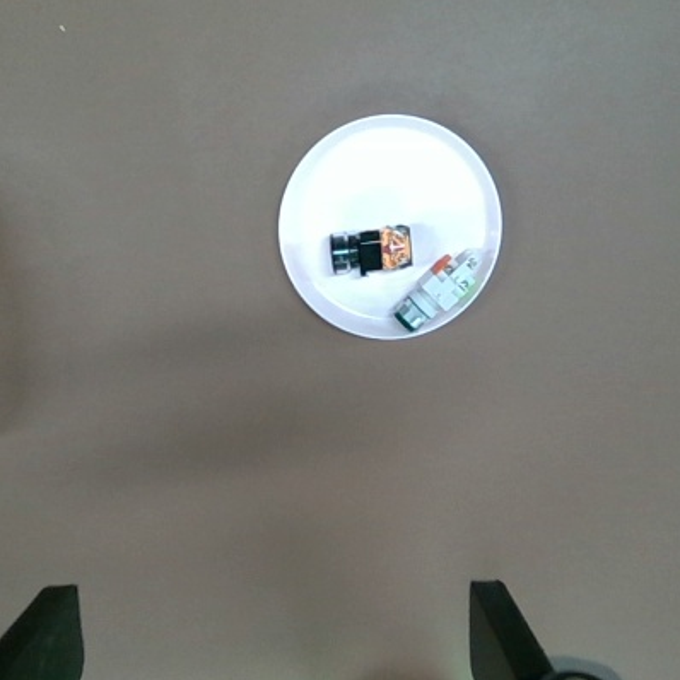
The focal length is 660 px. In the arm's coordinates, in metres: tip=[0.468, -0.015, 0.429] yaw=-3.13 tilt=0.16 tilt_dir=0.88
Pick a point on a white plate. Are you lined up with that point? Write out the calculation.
White plate: pixel (380, 171)
Going straight down, the gripper lands at: (349, 308)
Offset right in the picture ≈ 0.026 m
Offset up in the picture ≈ 0.116 m
Picture right, in the arm's axes = (cos(yaw), sin(yaw)) = (cos(-3.13), sin(-3.13)) = (-1.000, -0.012)
Picture up, in the arm's axes = (-sin(yaw), cos(yaw)) = (0.012, -1.000)
Move = offset right × picture right + offset up × picture up = 0.026 × (-1.000, -0.012) + 0.116 × (0.012, -1.000) = (-0.025, -0.116) m
Goal = tip + move = (0.468, -0.015) + (-0.025, -0.116) = (0.443, -0.131) m
Length of the move = √((-0.025)² + (-0.116)²) = 0.119 m
Lined up (within 0.02 m)? 0.119 ≥ 0.02, so no
